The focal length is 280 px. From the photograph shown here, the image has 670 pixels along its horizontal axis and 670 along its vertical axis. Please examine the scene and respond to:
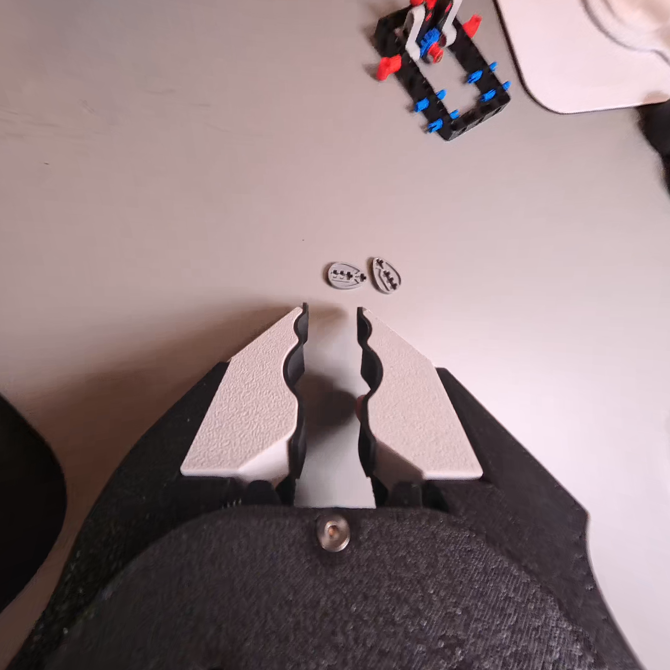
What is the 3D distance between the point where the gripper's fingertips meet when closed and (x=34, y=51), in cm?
22.6

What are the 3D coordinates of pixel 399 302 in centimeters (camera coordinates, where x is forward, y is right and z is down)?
(17.0, 3.9, -2.0)

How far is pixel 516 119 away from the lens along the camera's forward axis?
0.199 m

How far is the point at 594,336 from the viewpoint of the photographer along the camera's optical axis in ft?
0.603

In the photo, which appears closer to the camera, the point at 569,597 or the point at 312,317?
the point at 569,597

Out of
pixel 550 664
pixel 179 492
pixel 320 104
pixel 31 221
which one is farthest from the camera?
pixel 320 104

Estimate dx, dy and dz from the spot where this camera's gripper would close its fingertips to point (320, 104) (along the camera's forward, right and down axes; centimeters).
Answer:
(2.8, -1.0, -13.4)

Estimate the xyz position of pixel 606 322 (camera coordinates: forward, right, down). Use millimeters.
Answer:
(187, 180, -8)

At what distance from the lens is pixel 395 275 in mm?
169

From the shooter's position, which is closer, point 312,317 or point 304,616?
point 304,616

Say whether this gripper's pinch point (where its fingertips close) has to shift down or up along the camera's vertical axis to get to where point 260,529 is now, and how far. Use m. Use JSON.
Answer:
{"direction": "down", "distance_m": 0.049}

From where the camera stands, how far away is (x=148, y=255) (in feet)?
0.506

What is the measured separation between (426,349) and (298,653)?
0.148 meters

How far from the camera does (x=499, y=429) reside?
0.073m

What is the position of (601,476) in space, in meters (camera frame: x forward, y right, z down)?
(0.172, 0.163, 0.086)

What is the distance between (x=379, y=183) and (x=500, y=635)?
19.6 cm

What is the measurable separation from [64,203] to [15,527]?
0.156 meters

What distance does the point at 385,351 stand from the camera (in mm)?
101

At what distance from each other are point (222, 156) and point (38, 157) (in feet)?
0.313

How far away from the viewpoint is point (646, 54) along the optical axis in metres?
0.218

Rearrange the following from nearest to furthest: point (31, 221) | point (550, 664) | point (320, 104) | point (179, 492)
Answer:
point (550, 664)
point (179, 492)
point (31, 221)
point (320, 104)

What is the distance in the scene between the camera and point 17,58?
158 millimetres

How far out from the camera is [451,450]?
6.8 cm

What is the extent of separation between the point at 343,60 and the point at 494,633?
0.269m

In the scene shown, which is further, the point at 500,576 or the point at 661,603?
the point at 661,603

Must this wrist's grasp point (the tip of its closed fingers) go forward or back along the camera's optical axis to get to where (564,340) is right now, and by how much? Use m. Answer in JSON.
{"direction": "forward", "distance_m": 0.028}

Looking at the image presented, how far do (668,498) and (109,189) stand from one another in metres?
0.380
